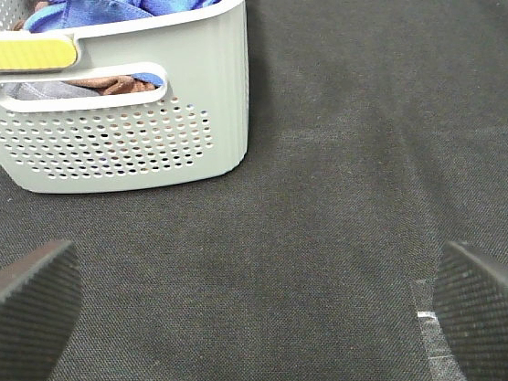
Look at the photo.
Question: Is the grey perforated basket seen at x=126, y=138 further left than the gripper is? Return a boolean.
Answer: True

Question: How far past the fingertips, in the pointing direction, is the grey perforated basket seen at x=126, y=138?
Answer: 0.253 m.

